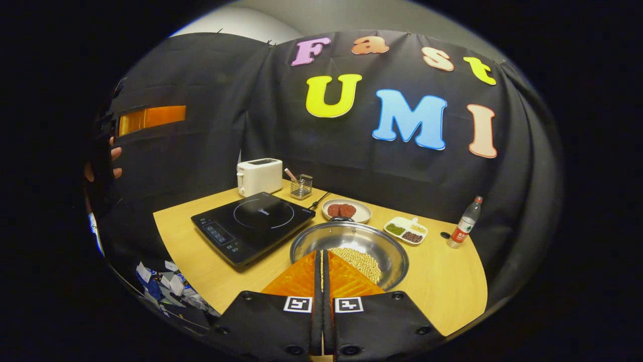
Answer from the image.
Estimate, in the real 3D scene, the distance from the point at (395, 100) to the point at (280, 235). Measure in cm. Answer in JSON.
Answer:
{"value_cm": 80.6}
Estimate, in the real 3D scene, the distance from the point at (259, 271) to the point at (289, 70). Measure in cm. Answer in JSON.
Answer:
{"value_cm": 121.8}
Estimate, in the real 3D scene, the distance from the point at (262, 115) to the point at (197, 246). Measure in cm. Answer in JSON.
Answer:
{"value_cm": 99.3}
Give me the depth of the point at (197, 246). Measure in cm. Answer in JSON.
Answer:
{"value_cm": 32.2}
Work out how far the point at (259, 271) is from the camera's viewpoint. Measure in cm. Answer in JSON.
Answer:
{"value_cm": 30.9}
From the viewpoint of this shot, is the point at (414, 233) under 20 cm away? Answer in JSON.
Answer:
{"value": false}
